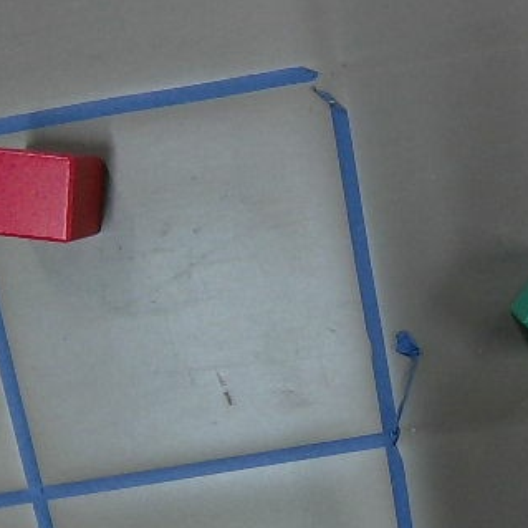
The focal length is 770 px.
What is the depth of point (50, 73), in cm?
46.8
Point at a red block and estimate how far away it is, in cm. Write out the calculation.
Pixel: (43, 197)
Edge pixels: (39, 239), (48, 153)
Size in the image = sqrt((48 - 39)**2 + (239 - 153)**2) = 86 px
Real size ~ 4.8 cm
Depth = focal length * real size / size in the image = 770 * 4.8 / 86 = 43.0 cm
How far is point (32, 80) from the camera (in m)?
0.469
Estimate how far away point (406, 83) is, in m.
0.468
